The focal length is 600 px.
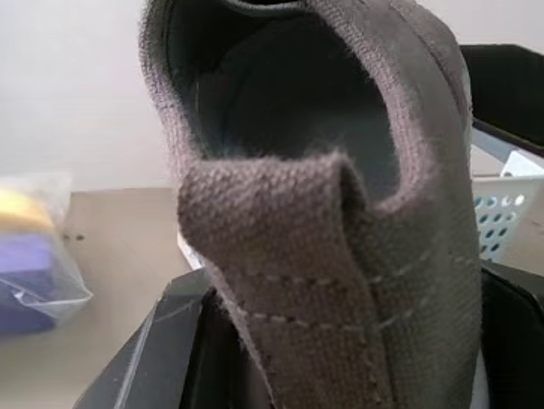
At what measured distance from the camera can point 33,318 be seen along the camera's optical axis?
1.263ft

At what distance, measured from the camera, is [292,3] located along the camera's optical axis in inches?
3.38

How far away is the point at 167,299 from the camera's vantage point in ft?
0.262

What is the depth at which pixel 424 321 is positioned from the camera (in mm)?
60

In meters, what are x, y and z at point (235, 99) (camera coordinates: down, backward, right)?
(-0.016, -0.093, -0.006)

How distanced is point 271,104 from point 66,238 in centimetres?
43.4

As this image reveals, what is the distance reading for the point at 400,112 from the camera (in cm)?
6.5

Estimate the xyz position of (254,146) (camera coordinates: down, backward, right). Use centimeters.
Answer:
(-0.9, -9.2, -0.3)

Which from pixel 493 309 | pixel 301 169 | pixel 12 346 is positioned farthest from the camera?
pixel 12 346

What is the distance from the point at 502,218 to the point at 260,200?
0.425 m

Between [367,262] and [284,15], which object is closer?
[367,262]

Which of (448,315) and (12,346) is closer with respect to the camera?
(448,315)

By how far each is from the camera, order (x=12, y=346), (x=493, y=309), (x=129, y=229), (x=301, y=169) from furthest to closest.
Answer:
(x=129, y=229) > (x=12, y=346) > (x=493, y=309) > (x=301, y=169)

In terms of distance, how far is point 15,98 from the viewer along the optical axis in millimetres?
566

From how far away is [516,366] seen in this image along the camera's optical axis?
0.245 ft

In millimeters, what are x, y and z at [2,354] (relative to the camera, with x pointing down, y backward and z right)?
(93, -370, -168)

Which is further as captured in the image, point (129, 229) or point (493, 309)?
point (129, 229)

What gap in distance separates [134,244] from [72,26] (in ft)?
0.676

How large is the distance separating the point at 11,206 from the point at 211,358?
14.77 inches

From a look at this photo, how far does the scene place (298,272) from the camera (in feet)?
0.183

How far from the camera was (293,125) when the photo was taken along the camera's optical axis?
9.4 centimetres

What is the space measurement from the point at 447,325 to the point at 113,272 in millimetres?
424
